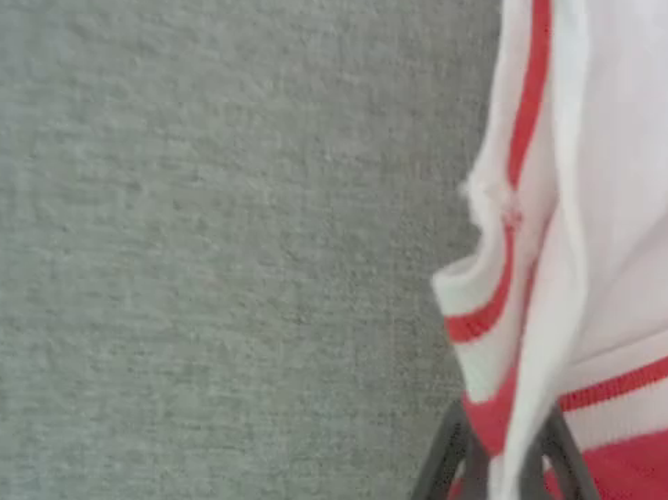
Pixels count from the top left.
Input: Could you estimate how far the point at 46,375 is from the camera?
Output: 12.1 centimetres
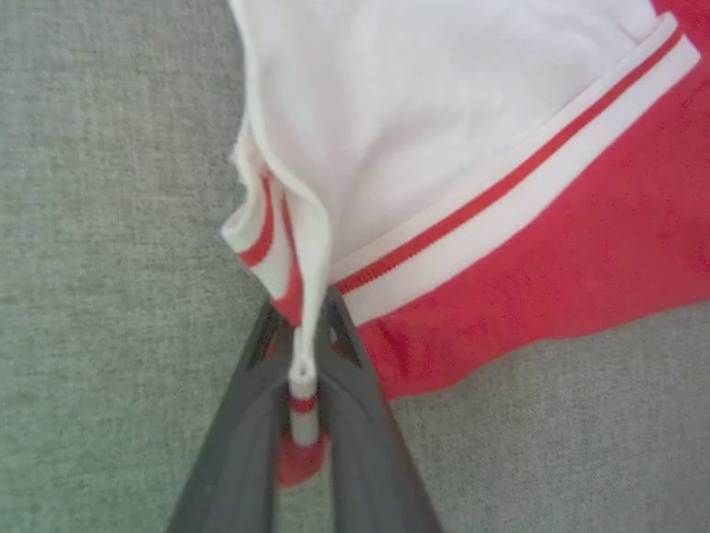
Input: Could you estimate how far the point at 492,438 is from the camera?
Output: 11.9 centimetres
